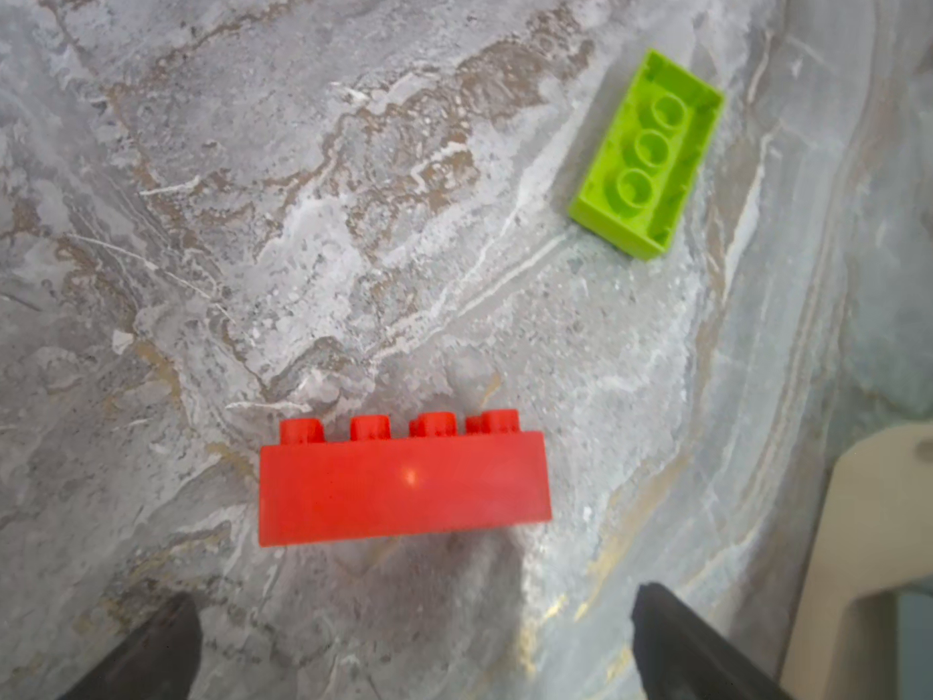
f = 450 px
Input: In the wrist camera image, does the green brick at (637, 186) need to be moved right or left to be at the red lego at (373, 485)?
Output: left
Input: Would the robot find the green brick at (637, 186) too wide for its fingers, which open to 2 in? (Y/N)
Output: N
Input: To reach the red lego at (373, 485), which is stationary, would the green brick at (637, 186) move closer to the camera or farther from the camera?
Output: closer
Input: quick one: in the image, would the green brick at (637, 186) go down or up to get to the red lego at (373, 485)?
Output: down
